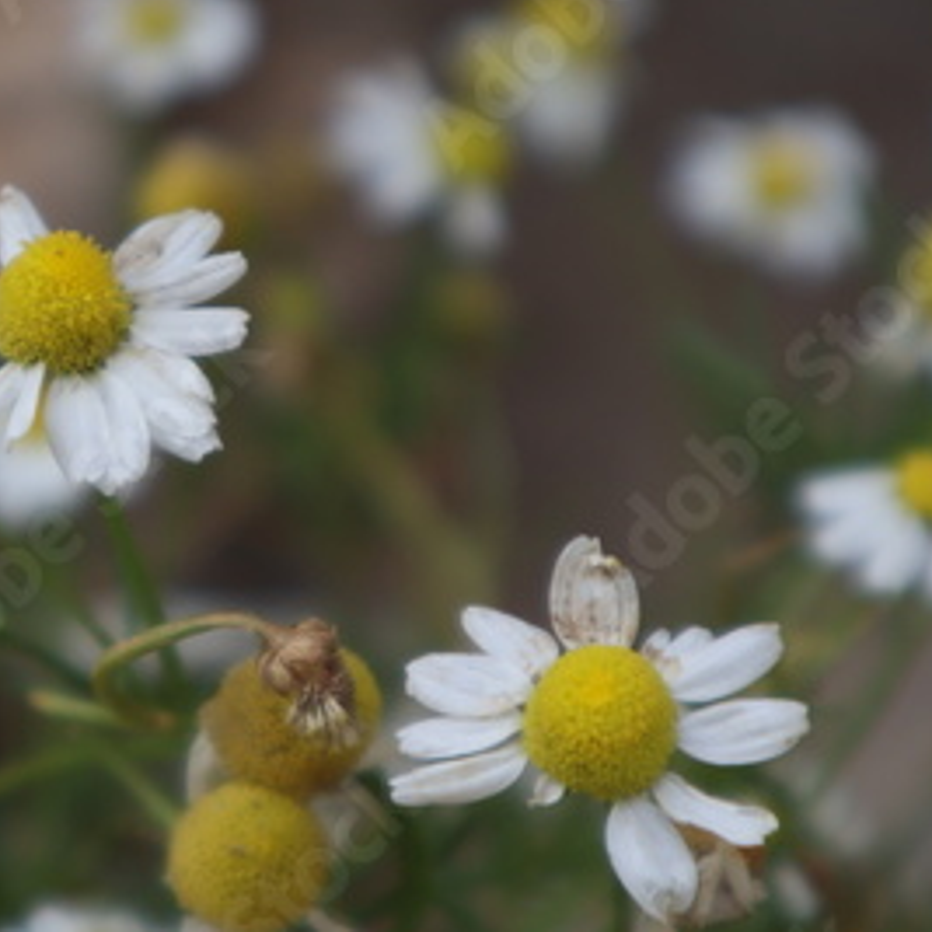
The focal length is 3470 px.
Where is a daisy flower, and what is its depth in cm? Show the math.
Location: (602, 720)
Opposite edges: (410, 675), (783, 752)
Span in pixels = sqrt((783 - 410)^2 + (752 - 675)^2) = 381 px
Physical span ≈ 1.9 cm
Distance from the camera = focal length * physical span / span in pixels = 3470 * 1.9 / 381 = 17.3 cm
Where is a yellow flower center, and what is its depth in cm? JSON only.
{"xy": [602, 724], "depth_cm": 17.1}
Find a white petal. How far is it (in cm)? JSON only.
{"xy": [745, 731], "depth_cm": 17.3}
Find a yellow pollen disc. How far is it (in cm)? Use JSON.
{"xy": [277, 738], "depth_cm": 17.7}
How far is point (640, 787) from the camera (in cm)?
17.2
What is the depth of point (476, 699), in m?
0.174
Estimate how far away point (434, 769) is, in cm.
17.1
